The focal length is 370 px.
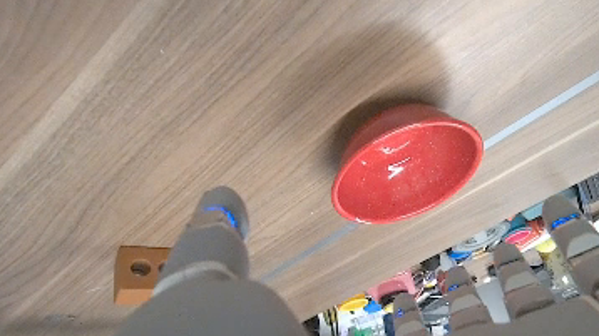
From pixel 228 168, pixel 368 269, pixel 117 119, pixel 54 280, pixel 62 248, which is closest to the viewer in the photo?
pixel 117 119

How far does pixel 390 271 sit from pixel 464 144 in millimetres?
421

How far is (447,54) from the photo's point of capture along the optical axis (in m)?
0.33

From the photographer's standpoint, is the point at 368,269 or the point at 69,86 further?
the point at 368,269

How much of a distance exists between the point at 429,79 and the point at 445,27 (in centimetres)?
4.9

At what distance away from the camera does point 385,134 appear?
32.2 cm

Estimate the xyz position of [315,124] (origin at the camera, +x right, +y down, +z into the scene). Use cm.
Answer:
(1.9, -3.7, 37.4)

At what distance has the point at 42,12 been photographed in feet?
0.88

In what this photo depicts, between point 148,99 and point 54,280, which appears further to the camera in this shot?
point 54,280

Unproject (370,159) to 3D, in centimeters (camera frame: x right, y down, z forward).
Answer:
(8.3, -0.8, 41.8)

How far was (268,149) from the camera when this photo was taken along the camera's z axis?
0.39m

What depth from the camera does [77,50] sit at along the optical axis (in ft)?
0.95

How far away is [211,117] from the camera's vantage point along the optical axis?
0.35 m

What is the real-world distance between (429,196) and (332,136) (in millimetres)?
140

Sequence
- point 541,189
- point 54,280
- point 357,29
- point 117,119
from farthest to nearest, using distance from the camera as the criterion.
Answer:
point 541,189 → point 54,280 → point 117,119 → point 357,29

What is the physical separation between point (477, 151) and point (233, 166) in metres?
0.25

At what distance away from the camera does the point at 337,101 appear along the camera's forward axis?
0.35 metres

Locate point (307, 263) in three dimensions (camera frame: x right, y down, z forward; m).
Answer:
(0.015, 0.148, 0.615)

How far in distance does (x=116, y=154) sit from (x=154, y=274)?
16.9 centimetres

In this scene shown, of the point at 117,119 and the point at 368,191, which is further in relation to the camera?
the point at 368,191

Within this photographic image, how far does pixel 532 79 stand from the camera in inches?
14.52

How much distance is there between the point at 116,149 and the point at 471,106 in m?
0.34

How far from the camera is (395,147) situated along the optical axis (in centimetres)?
41.6
